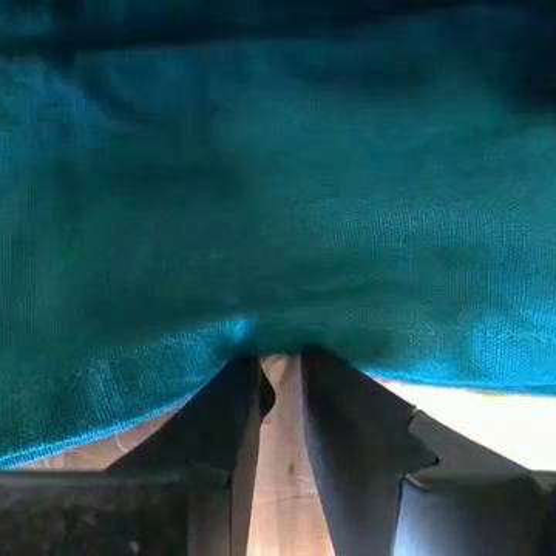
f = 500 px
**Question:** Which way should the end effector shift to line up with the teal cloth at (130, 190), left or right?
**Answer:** Easy: left.

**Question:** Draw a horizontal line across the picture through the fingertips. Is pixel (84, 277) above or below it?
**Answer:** In the picture, pixel (84, 277) is above the fingertips.

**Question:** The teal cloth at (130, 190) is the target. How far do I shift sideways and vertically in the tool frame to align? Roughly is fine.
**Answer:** Move the gripper 4 cm to the left and 4 cm up.

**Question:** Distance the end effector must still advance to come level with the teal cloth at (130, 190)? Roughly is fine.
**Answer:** The teal cloth at (130, 190): 2 cm.

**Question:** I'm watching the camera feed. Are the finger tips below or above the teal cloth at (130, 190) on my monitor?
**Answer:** In the photo, the finger tips are below the teal cloth at (130, 190).

